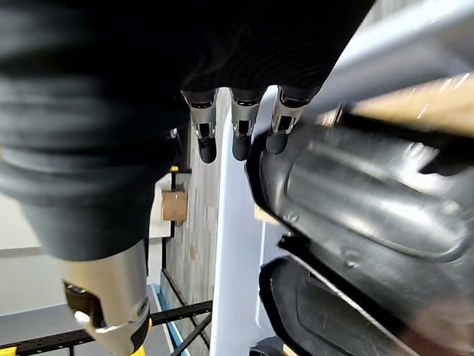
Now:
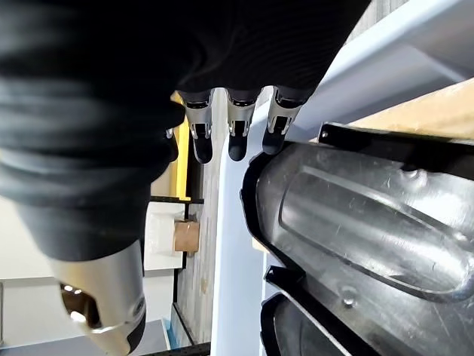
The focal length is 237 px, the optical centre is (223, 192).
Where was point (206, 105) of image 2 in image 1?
on the gripper
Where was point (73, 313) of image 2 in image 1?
on the gripper
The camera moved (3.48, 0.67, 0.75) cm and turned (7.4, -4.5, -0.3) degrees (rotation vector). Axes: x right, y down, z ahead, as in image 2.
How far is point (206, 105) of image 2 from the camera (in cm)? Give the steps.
Same point in image 1: it moves with the camera, so can't triangulate
Depth by eye ~ 13.4 cm
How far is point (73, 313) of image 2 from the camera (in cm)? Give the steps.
Same point in image 1: it moves with the camera, so can't triangulate
Depth by eye ~ 6.7 cm
